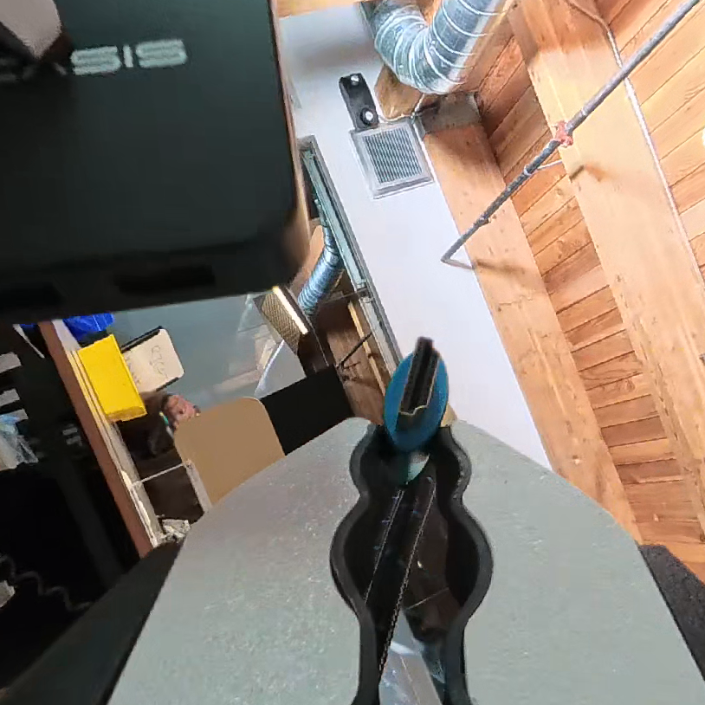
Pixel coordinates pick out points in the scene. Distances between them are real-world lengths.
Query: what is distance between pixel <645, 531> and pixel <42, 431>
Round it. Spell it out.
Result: three hundred sixty-six centimetres
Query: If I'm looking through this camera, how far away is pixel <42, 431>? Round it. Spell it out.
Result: one hundred sixty-eight centimetres
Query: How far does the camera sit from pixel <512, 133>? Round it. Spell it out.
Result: four hundred twenty-nine centimetres
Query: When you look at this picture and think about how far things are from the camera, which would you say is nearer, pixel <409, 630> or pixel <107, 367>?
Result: pixel <107, 367>
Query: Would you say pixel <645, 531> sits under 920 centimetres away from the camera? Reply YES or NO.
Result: YES
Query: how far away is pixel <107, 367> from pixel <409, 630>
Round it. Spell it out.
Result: two hundred sixty-five centimetres
